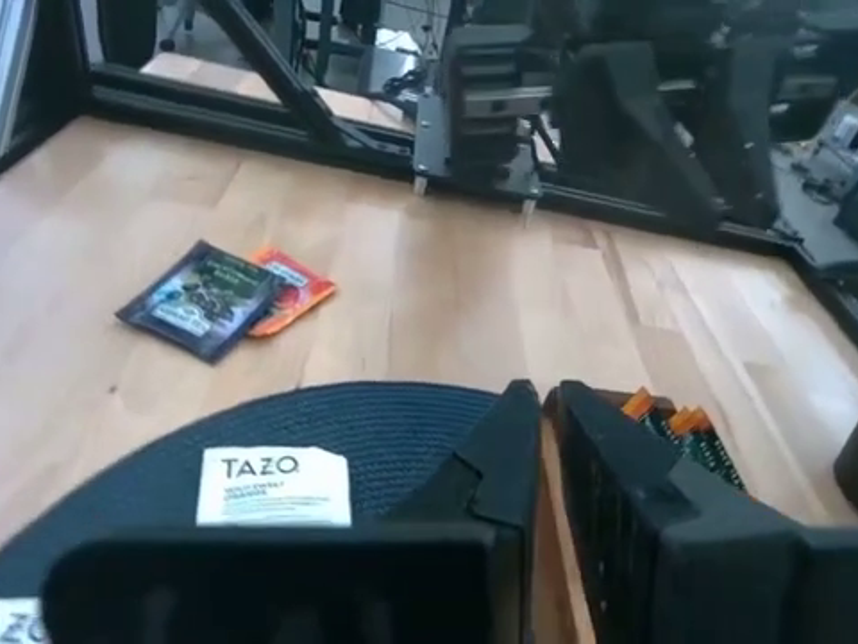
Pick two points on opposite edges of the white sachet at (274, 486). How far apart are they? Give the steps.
Real span: about 6.7 cm
Edge pixels: (199, 486), (349, 486)
Apparent span = 349 - 199 = 150 px
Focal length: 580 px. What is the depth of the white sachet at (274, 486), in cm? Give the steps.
Distance = focal length * real span / apparent span = 580 * 6.7 / 150 = 25.9 cm
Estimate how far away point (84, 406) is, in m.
0.284
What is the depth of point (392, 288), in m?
0.423
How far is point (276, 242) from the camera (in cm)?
42.8
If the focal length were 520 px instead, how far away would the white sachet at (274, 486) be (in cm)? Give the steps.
Distance = focal length * real span / apparent span = 520 * 6.7 / 150 = 23.2 cm
